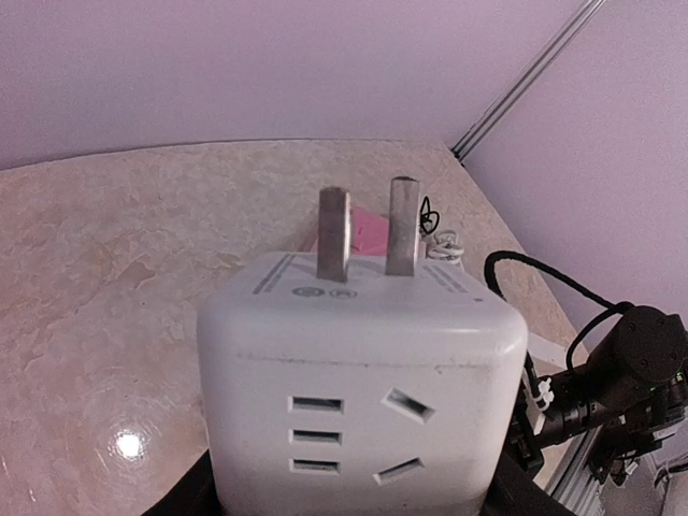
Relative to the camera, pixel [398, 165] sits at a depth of 74.2 cm.
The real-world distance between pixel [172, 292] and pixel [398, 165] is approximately 51.8 cm.
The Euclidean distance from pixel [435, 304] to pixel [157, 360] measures 34.9 cm.
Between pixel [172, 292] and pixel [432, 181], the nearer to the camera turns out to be pixel [172, 292].
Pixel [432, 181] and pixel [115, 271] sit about 62.5 cm from each other.
